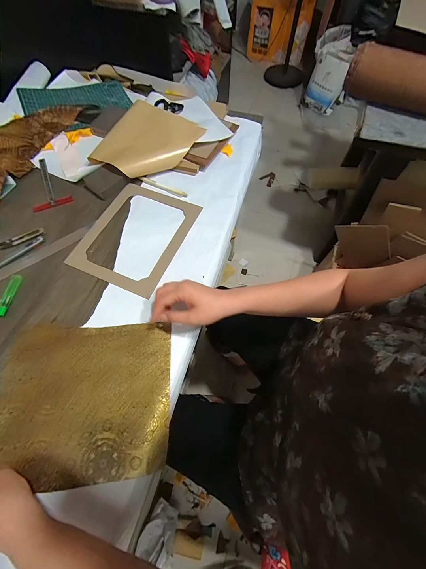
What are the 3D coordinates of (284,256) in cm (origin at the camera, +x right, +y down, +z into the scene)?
(38.9, -15.1, 135.5)

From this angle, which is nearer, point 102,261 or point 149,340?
point 149,340

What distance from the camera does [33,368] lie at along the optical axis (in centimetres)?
41.8

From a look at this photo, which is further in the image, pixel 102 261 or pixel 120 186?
pixel 120 186

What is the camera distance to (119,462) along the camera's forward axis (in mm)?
362

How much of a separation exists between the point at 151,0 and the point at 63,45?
1.841 feet

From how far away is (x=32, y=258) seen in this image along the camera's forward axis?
515mm

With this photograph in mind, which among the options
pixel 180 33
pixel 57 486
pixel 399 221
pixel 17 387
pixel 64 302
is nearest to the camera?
pixel 57 486

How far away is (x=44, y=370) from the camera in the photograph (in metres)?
0.417

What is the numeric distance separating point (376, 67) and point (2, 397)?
1.132 m

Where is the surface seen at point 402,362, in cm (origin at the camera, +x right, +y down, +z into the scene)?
(16.2, 6.6, 21.3)

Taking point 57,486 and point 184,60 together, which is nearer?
point 57,486

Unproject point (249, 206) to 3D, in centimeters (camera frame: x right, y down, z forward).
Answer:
(22.2, -46.8, 150.0)

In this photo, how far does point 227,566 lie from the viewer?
2.693 ft

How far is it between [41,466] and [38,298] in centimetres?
27.8

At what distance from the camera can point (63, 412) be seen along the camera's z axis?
1.280 ft

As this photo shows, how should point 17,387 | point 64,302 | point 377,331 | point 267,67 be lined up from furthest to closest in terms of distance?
point 267,67 → point 64,302 → point 17,387 → point 377,331

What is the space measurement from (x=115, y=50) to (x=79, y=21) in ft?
0.527

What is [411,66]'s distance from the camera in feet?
2.131

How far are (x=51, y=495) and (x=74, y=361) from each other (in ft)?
0.589

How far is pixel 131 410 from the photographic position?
393mm

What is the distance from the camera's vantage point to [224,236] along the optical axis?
0.553 m

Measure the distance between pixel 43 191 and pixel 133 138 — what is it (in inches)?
10.06
